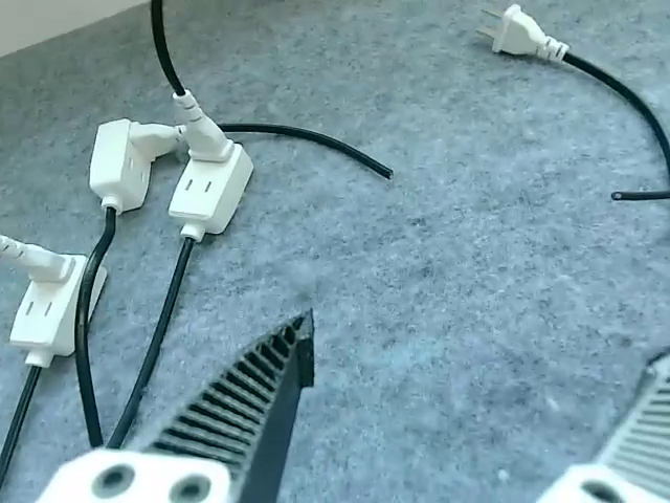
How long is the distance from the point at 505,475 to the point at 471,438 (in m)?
0.016

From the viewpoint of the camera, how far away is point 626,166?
218 millimetres

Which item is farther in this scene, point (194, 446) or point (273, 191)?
point (273, 191)

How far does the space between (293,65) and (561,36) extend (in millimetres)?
157

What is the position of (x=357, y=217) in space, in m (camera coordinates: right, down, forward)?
(0.012, -0.018, 0.235)

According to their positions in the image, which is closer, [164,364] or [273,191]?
[164,364]

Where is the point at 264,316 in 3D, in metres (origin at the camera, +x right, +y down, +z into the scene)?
(-0.032, 0.030, 0.219)

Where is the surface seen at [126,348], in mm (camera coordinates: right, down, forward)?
(-99, 46, 227)

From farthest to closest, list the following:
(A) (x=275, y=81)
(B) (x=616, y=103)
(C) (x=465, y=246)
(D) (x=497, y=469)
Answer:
(A) (x=275, y=81) → (B) (x=616, y=103) → (C) (x=465, y=246) → (D) (x=497, y=469)

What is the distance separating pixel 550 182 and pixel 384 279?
0.090m

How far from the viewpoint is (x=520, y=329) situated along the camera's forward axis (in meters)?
0.191

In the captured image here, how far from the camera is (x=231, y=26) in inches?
13.09

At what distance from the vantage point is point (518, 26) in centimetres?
25.6

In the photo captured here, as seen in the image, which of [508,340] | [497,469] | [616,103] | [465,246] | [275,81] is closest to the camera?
[497,469]

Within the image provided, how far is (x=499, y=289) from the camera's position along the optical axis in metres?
0.201

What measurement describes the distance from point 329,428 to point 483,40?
0.757 ft

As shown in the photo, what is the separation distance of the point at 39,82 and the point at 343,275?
0.286 metres

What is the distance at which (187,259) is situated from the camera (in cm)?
24.0

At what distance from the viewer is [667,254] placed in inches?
7.61

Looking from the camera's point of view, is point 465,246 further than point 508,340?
Yes

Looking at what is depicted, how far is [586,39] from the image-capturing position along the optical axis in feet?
0.857

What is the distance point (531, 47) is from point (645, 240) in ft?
0.407

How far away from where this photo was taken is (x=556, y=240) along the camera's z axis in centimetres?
20.7
